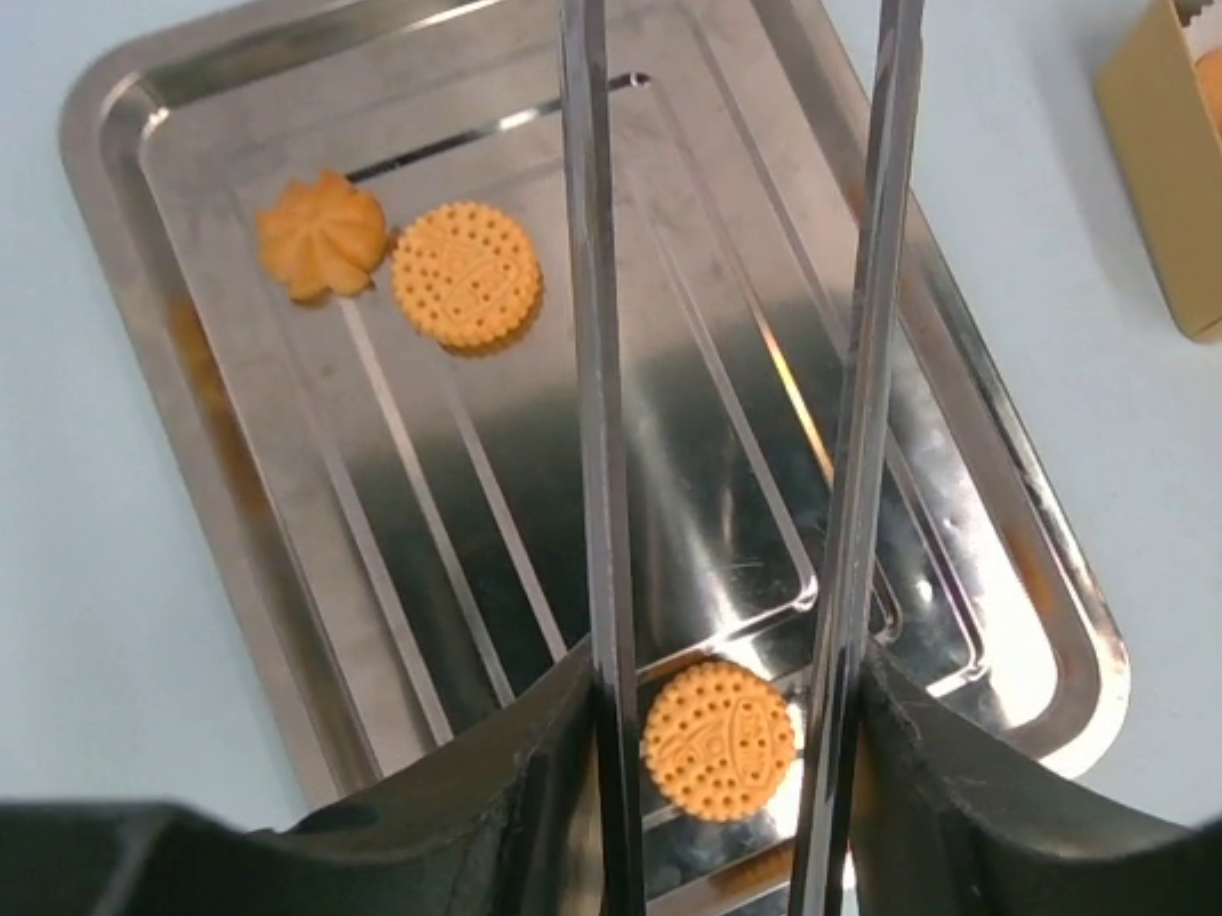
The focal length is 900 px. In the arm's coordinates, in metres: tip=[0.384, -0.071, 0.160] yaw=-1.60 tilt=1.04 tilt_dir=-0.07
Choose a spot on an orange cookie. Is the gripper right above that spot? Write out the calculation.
Orange cookie: pixel (718, 732)
Where the gripper would land: (709, 670)
Offset right in the picture: about 0.003 m
Offset up in the picture: about -0.019 m
Picture right, in the arm's axes = (cos(yaw), sin(yaw)) = (cos(-1.60), sin(-1.60)) = (-0.029, -1.000)
Picture up, in the arm's axes = (-sin(yaw), cos(yaw)) = (1.000, -0.029)
Move = offset right * picture right + offset up * picture up = 0.003 * (-0.029, -1.000) + (-0.019) * (1.000, -0.029) = (-0.019, -0.002) m
New position = tip + move = (0.384, -0.071) + (-0.019, -0.002) = (0.365, -0.073) m
Length of the move = sqrt((-0.019)^2 + (-0.002)^2) = 0.019 m
Lined up (within 0.02 m)? 0.019 < 0.02, so yes
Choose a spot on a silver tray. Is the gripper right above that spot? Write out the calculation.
Silver tray: pixel (382, 483)
Where the gripper would land: (709, 670)
Offset right in the picture: about -0.107 m
Offset up in the picture: about 0.063 m
Picture right, in the arm's axes = (cos(yaw), sin(yaw)) = (cos(-1.60), sin(-1.60)) = (-0.029, -1.000)
Picture up, in the arm's axes = (-sin(yaw), cos(yaw)) = (1.000, -0.029)
Move = offset right * picture right + offset up * picture up = -0.107 * (-0.029, -1.000) + 0.063 * (1.000, -0.029) = (0.066, 0.105) m
New position = tip + move = (0.384, -0.071) + (0.066, 0.105) = (0.450, 0.034) m
Length of the move = sqrt(0.066^2 + 0.105^2) = 0.124 m
Lined up (within 0.02 m)? 0.124 >= 0.02, so no
